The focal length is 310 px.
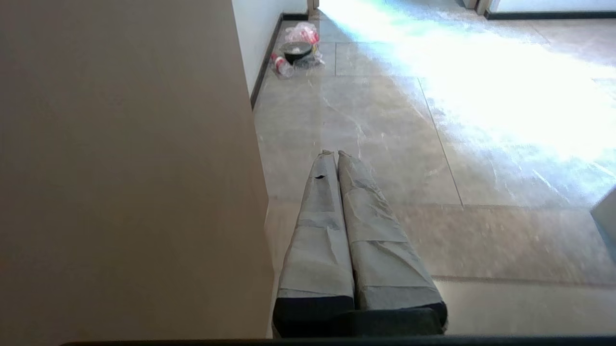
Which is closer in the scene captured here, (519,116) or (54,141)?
(54,141)

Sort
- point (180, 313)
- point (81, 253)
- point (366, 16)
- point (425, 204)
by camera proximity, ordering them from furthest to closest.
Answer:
point (366, 16), point (425, 204), point (180, 313), point (81, 253)

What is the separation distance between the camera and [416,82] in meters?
1.524

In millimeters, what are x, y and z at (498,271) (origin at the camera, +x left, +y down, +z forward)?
(-499, 243, 826)

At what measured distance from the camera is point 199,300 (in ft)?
1.169

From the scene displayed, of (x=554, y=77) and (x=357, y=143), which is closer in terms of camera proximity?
(x=357, y=143)

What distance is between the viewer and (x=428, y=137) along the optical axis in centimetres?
122.6

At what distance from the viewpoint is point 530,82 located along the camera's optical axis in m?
1.500

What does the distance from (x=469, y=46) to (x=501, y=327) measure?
1.609m

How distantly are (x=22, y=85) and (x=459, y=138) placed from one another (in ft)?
4.242

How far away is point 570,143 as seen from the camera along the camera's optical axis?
46.41 inches

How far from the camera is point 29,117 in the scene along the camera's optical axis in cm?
15.0

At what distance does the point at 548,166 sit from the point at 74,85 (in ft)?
4.399

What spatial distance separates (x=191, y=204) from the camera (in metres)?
0.333

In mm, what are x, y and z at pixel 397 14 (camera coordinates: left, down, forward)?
(-626, -1159, 2199)

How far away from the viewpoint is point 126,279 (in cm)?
22.5

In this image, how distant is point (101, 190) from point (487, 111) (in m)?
1.475
